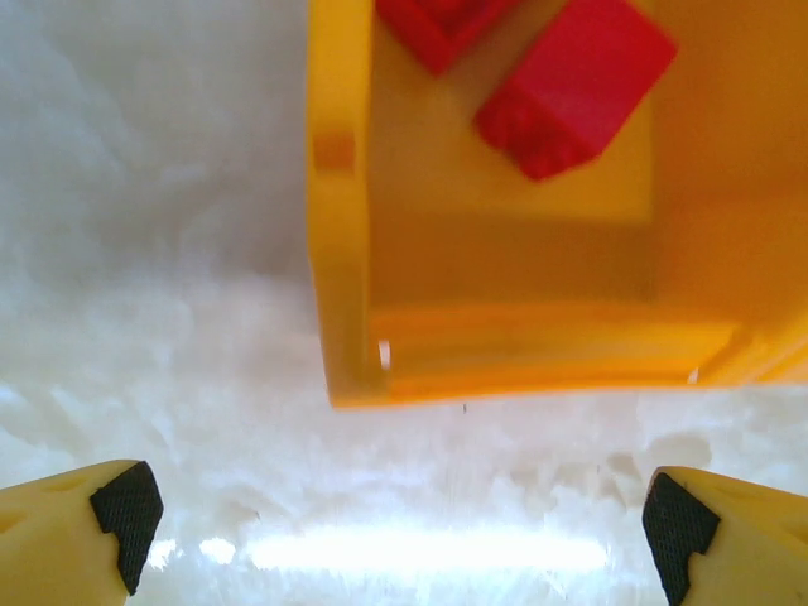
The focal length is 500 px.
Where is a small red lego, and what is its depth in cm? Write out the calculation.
Location: (590, 68)
Endpoints: (529, 50), (622, 124)
Apparent size = √((622 - 529)² + (124 - 50)²) = 119 px
Actual size ≈ 3.1 cm
Distance = focal length · actual size / apparent size = 500 · 3.1 / 119 = 13.0 cm
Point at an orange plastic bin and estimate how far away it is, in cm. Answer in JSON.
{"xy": [647, 268], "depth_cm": 16.7}
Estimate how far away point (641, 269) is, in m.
0.167
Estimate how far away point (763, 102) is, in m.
0.123
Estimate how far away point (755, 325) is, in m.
0.125
